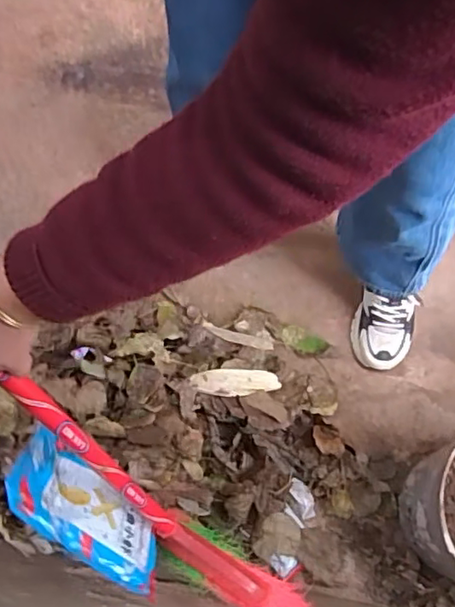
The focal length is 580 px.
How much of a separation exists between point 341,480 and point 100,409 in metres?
0.413

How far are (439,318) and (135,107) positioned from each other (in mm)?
724

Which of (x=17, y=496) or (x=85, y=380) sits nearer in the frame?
(x=17, y=496)

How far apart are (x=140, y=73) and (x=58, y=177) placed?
290 mm

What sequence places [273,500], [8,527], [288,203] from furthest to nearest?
[273,500] → [8,527] → [288,203]

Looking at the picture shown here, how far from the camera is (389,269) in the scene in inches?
36.07

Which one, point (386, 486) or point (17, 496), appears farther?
point (386, 486)

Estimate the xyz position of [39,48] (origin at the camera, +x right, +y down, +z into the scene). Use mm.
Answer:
(-402, -532, 1266)

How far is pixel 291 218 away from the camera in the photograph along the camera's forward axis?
12.43 inches

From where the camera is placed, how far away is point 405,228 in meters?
0.757

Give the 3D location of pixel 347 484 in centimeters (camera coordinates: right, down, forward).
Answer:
(19.5, 30.0, 95.0)

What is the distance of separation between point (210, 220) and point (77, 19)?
1175 millimetres

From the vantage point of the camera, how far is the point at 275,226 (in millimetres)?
319

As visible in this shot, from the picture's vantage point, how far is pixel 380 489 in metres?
0.932

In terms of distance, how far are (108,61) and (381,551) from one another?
3.542 ft

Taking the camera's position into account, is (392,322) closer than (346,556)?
No

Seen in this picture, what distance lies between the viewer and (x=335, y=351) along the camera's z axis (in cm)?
105.1

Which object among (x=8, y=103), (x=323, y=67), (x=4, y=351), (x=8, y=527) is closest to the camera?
(x=323, y=67)

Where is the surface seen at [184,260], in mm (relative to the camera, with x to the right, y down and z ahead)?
(-26, -23, 343)

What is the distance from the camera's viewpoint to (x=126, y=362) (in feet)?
2.805

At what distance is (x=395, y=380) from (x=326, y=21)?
892 mm

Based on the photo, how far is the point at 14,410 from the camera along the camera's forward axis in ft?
2.541

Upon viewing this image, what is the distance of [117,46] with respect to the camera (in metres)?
1.279
